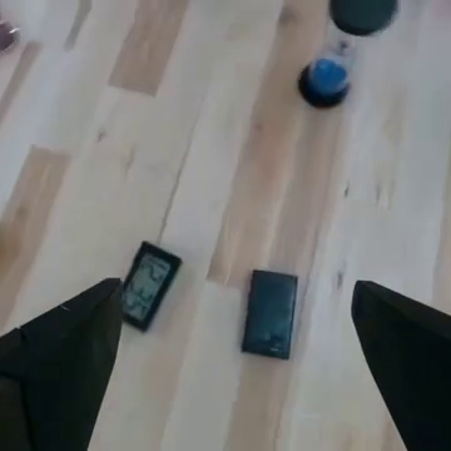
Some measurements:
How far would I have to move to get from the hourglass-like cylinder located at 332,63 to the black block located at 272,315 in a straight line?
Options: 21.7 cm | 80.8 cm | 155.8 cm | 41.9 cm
21.7 cm
